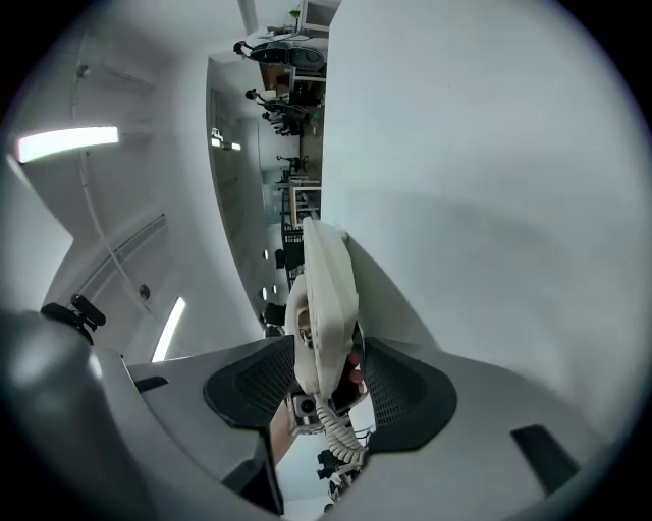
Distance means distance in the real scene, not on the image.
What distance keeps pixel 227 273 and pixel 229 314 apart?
1553 mm

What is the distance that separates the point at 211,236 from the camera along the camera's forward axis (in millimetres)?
2547

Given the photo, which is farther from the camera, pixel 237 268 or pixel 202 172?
pixel 237 268

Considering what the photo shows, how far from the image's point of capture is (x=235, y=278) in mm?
3240

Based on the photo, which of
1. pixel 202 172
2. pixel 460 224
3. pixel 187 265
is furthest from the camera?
pixel 187 265

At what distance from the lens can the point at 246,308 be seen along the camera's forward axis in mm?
3844

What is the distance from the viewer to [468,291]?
0.232 ft

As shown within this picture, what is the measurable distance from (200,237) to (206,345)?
292.1 centimetres

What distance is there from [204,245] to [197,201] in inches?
35.53

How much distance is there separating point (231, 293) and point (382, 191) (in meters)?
4.205

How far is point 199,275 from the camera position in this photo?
114.51 inches

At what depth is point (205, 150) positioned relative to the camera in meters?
1.699

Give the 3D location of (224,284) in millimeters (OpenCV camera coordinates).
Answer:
(-2448, 562, 3251)

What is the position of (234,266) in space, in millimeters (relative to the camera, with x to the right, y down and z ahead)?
(-2013, 111, 3056)

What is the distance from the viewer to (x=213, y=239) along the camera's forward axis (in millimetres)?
2597

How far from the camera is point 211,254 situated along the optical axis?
9.050 ft

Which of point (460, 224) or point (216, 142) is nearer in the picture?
point (460, 224)

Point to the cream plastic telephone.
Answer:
(324,305)
